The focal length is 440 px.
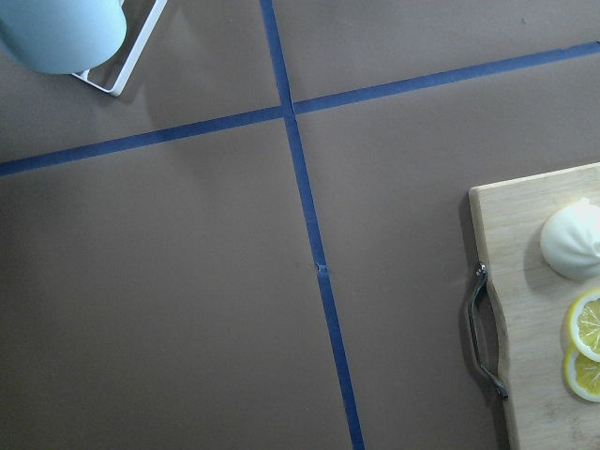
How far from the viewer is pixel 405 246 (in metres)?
0.365

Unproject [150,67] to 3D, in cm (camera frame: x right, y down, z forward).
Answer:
(-12.0, -12.8, 34.9)

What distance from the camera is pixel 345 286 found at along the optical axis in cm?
36.5

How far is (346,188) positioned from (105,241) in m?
0.201

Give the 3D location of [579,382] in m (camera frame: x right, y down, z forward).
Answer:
(0.231, 0.128, 0.358)

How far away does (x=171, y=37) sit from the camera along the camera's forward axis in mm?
349

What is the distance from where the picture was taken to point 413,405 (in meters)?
0.373

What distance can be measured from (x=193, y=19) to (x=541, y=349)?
1.281 ft

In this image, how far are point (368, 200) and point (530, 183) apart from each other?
12.9cm

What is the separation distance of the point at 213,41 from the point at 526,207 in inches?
11.24

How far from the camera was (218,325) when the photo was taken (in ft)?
1.189

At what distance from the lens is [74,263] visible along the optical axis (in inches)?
13.98

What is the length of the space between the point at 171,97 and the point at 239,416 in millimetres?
269

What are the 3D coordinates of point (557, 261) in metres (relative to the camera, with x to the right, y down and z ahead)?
(0.198, 0.026, 0.335)

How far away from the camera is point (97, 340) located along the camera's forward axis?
35.9 centimetres

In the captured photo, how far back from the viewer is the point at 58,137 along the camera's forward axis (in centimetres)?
34.9

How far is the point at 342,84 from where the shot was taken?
35.6cm

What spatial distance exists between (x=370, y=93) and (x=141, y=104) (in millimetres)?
186
